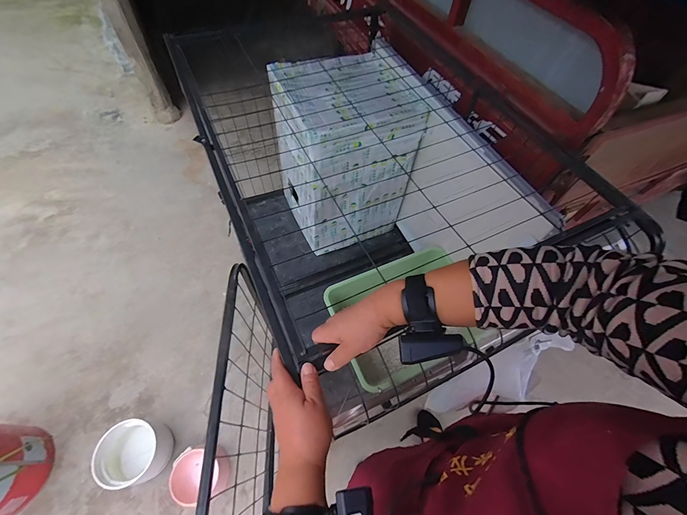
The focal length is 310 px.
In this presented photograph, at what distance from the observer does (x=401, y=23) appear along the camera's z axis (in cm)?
106.2

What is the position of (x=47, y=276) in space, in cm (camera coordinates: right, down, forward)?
(-136.1, 8.9, 141.6)

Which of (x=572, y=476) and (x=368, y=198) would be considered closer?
(x=572, y=476)

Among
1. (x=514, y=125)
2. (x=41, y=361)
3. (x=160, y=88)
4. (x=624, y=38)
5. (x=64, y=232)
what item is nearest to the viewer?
(x=624, y=38)

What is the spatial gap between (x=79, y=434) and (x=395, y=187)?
1494 millimetres

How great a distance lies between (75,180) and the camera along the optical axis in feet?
5.61

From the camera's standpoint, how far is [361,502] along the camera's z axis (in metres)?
0.29

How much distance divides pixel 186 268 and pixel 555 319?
152.5 centimetres

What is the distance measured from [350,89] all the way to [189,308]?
1133mm

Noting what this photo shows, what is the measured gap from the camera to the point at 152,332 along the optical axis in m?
1.33

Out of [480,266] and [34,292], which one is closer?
[480,266]

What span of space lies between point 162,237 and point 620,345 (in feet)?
5.72

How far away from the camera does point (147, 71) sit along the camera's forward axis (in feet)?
5.92

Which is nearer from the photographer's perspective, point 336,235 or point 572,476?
point 572,476

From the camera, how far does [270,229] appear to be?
1.45 metres

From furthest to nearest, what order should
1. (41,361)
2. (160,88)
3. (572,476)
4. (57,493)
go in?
(160,88), (41,361), (57,493), (572,476)

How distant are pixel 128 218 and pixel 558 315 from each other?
186.0cm

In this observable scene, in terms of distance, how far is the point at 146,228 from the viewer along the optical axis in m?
1.57

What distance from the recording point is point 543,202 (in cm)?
71.7

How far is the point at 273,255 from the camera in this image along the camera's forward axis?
1367 millimetres

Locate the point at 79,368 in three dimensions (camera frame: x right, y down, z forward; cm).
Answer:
(-106.0, 44.7, 123.4)

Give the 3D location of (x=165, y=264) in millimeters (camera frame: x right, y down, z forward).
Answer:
(-854, 36, 1474)

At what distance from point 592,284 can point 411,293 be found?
0.528 ft
